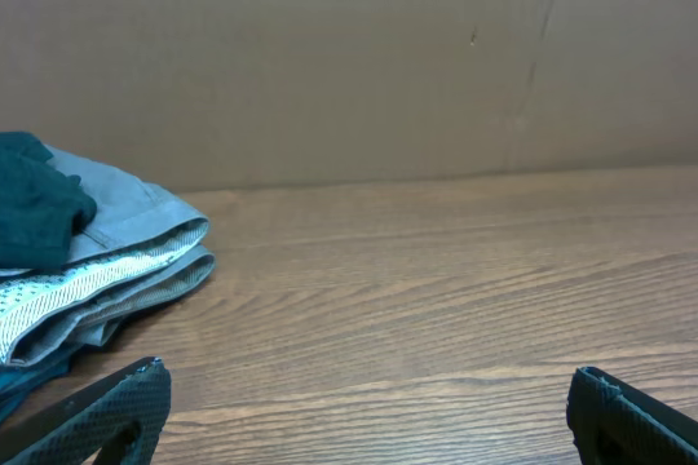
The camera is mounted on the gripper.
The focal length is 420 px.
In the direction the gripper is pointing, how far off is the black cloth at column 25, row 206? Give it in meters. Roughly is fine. Around 0.21 m to go.
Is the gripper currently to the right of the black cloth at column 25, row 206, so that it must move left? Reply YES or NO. YES
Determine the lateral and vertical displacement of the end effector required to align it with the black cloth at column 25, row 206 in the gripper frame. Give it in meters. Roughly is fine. The gripper should go 0.26 m left and 0.05 m down.
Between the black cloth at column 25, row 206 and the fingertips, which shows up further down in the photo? In the photo, the fingertips appear further down.
